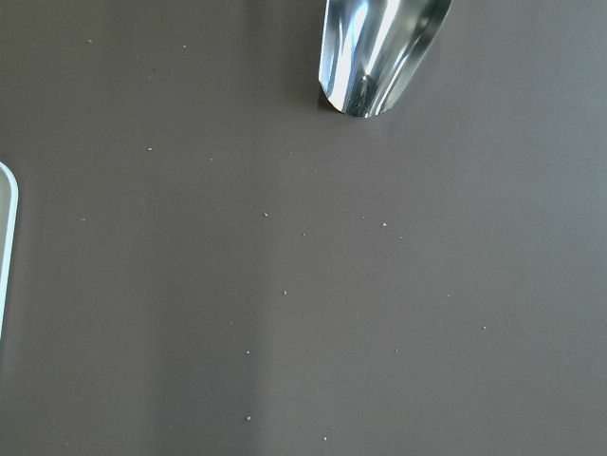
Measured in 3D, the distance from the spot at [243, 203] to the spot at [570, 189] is 28.5 centimetres.
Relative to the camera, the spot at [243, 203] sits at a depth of 38.6 centimetres.
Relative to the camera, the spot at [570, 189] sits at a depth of 38.0 centimetres.
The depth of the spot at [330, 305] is 38.2 centimetres.
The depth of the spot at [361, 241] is 38.3 centimetres.
